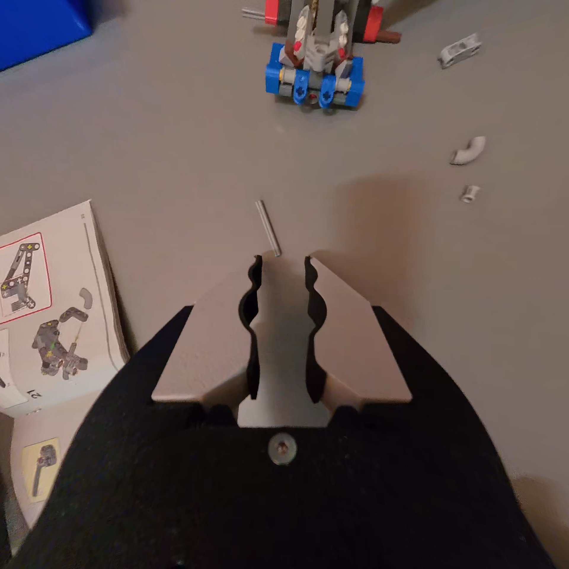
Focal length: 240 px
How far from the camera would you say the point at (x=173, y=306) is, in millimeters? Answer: About 167 millimeters
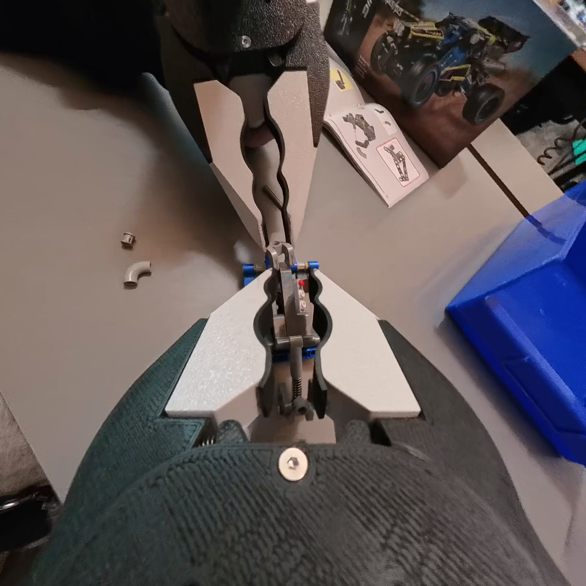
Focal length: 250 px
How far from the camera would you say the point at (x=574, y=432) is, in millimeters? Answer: About 205 millimeters
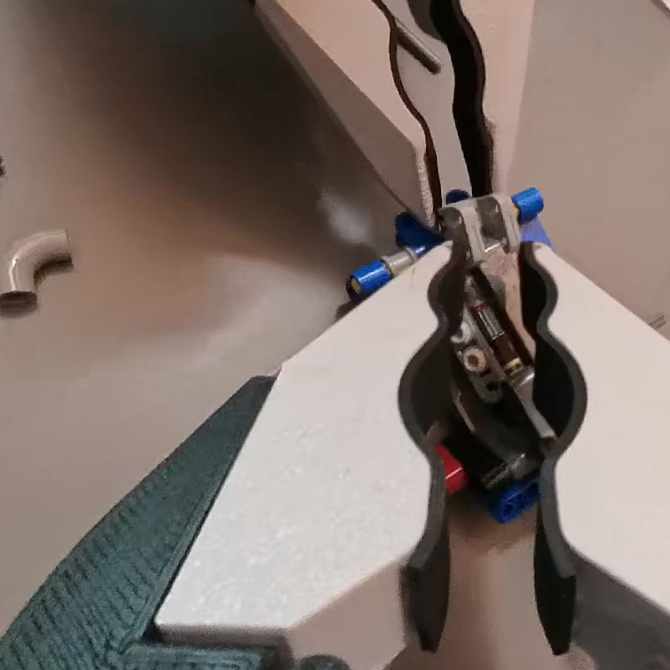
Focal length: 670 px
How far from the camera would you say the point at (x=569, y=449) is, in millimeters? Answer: About 79 millimeters
